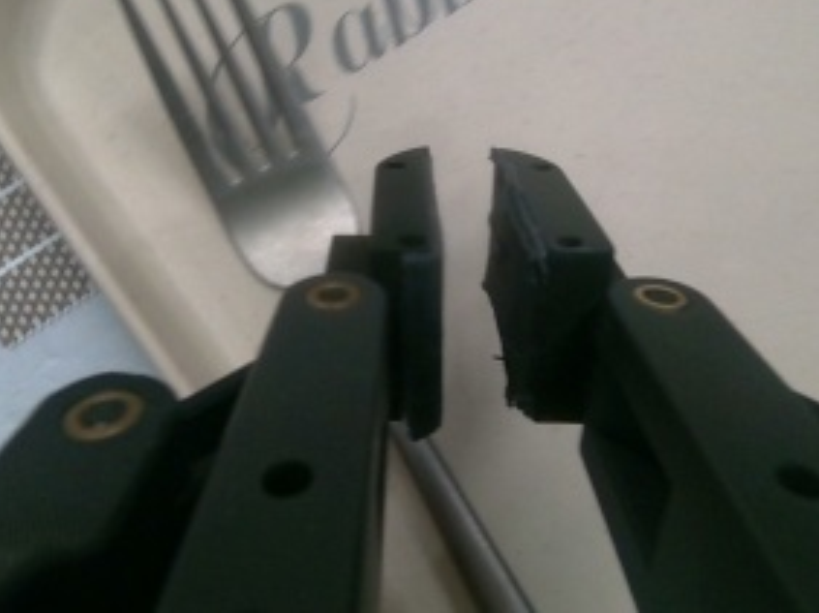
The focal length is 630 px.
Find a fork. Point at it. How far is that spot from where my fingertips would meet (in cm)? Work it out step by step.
Where the fingertips would meet: at (446, 237), depth ≈ 10.8 cm
Fork: at (265, 169), depth ≈ 12.3 cm
Ahead = object depth - fingertip depth = 12.3 - 10.8 = 1.5 cm
Right of the fingertips ≈ -3.4 cm
Down from the fingertips ≈ -1.4 cm
Straight-line distance = √(ahead² + right² + down²) = √(1.5² + (-3.4)² + (-1.4)²) = 4.0 cm
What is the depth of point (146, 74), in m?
0.123
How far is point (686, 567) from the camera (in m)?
0.059
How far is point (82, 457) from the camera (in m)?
0.057
